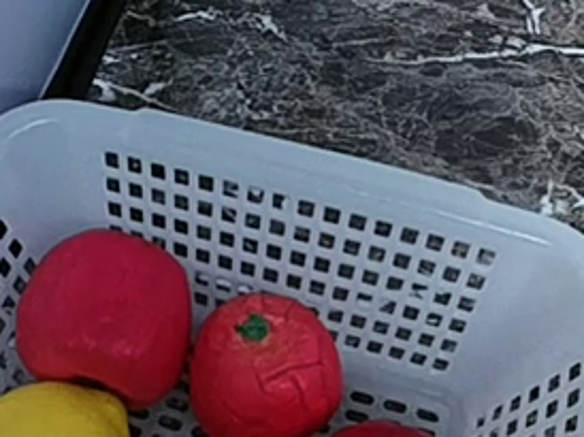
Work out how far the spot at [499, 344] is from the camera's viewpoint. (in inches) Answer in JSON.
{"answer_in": 11.7}
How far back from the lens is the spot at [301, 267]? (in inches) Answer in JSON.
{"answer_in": 12.1}
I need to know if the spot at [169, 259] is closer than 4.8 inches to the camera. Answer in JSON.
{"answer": false}
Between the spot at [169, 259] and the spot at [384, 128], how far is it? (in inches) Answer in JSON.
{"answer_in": 7.0}
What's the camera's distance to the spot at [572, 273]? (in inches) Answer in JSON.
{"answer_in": 10.2}
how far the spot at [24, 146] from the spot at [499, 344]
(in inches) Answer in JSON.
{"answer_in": 8.4}
